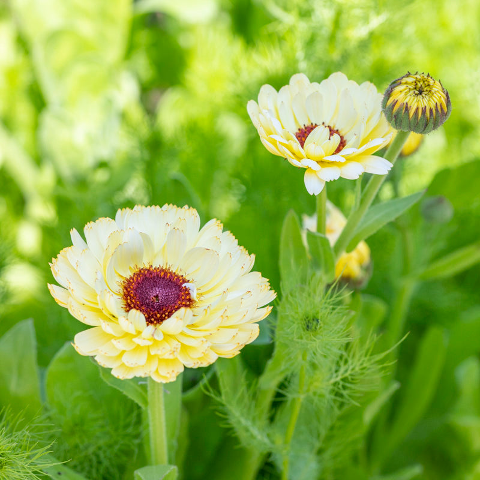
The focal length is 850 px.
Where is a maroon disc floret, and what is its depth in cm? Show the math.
Position in the image: (156, 293)
Opposite edges: (123, 290), (191, 296)
Apparent size = √((191 − 123)² + (296 − 290)²) = 68 px
Real size ≈ 2.0 cm
Distance = focal length × real size ÷ apparent size = 850 × 2.0 ÷ 68 = 25.0 cm
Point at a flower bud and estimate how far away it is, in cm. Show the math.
Position in the image: (416, 103)
Opposite edges: (383, 100), (451, 107)
Apparent size = √((451 − 383)² + (107 − 100)²) = 68 px
Real size ≈ 2.0 cm
Distance = focal length × real size ÷ apparent size = 850 × 2.0 ÷ 68 = 25.0 cm
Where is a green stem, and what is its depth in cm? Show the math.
Position in the image: (368, 196)
Opposite edges: (336, 256), (404, 131)
Apparent size = √((404 − 336)² + (256 − 131)²) = 142 px
Real size ≈ 4.5 cm
Distance = focal length × real size ÷ apparent size = 850 × 4.5 ÷ 142 = 26.9 cm
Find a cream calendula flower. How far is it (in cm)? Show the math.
Position in the image: (160, 291)
Opposite edges: (56, 279), (270, 308)
Apparent size = √((270 − 56)² + (308 − 279)²) = 216 px
Real size ≈ 6.0 cm
Distance = focal length × real size ÷ apparent size = 850 × 6.0 ÷ 216 = 23.6 cm
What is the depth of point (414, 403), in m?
0.385
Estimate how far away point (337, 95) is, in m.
0.268
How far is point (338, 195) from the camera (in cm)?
39.5
